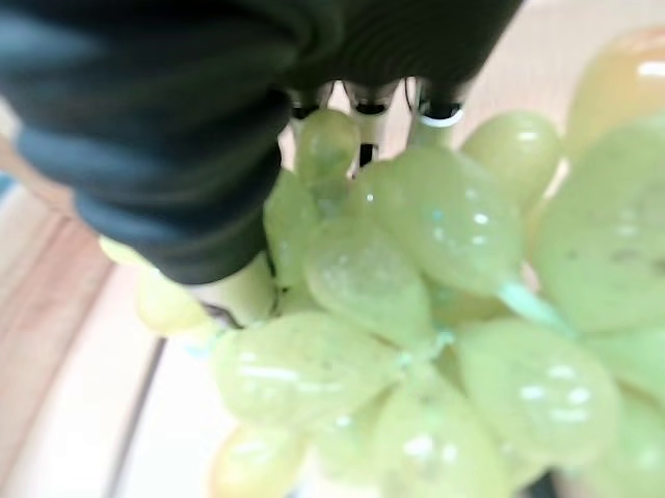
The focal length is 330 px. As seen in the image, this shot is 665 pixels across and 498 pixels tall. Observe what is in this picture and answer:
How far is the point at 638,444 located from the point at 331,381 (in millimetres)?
69

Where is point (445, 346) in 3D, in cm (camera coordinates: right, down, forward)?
(3.2, 2.0, 8.2)

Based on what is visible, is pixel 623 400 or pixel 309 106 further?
pixel 309 106

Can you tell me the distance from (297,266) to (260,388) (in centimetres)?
3.3

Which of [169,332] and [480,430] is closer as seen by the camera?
[480,430]

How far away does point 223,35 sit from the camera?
0.141 feet

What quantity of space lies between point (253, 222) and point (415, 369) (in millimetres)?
52

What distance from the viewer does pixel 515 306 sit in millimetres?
77

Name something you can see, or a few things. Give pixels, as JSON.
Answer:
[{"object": "green grapes", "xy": [436, 310]}]

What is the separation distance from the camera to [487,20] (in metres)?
0.061

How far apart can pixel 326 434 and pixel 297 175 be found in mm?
74

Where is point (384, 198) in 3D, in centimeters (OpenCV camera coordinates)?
(1.8, -1.8, 8.7)

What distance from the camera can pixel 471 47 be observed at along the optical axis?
0.068m

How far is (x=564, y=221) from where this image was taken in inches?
2.95

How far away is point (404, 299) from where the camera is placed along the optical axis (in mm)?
79

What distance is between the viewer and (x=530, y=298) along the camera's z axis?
0.251 feet

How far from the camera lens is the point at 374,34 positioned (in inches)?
2.45
